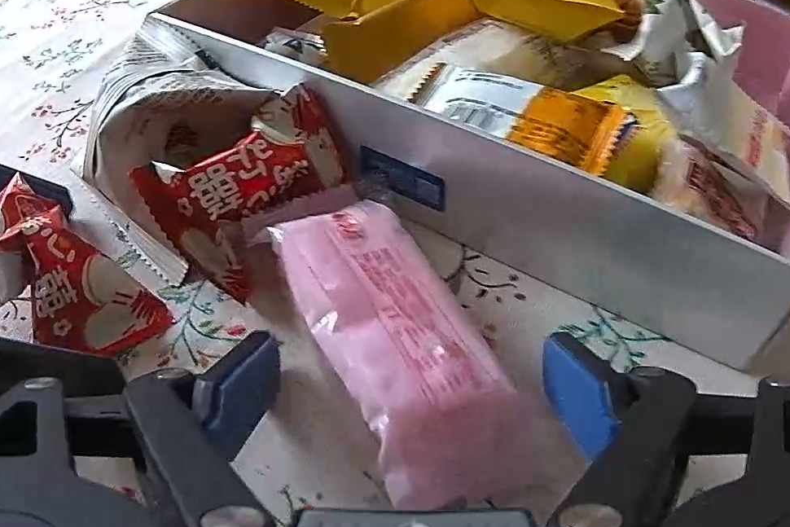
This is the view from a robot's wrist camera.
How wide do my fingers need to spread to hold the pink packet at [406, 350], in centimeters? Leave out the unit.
3.1
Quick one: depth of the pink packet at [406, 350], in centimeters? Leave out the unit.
12.4
